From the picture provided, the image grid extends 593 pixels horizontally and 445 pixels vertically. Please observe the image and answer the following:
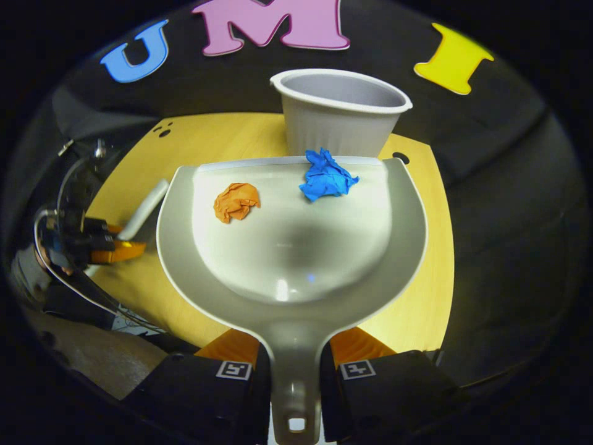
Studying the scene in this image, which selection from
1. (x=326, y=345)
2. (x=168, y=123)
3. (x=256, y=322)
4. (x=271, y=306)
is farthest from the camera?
(x=168, y=123)

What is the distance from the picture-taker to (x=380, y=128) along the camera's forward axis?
243 millimetres

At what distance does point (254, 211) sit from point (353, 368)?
0.506ft

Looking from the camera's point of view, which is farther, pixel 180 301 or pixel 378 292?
pixel 180 301

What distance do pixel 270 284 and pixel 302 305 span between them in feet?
0.108

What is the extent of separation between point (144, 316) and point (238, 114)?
2.581ft

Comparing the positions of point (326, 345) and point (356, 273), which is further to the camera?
point (356, 273)

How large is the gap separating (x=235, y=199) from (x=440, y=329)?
1.529ft

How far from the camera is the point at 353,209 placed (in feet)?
0.565

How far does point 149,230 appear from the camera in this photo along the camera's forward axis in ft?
1.294

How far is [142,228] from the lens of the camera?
396 mm

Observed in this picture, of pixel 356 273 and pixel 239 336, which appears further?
pixel 356 273

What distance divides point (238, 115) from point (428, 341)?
0.942 m

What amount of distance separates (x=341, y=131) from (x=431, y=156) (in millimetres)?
453

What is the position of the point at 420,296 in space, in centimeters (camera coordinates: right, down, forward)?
(25.0, 16.8, 31.5)

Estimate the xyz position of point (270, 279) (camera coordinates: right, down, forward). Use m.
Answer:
(-0.021, 0.053, 0.156)

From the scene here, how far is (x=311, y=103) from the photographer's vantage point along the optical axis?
0.217 meters

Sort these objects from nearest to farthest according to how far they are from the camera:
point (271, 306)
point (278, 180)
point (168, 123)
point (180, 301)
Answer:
point (271, 306) < point (278, 180) < point (180, 301) < point (168, 123)

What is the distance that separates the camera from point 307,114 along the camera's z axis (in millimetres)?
244

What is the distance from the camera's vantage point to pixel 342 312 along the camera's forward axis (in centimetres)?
12.1

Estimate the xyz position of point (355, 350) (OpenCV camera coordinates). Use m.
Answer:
(0.032, 0.079, 0.083)

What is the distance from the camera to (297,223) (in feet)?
0.562

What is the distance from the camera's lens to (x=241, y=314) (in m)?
0.121
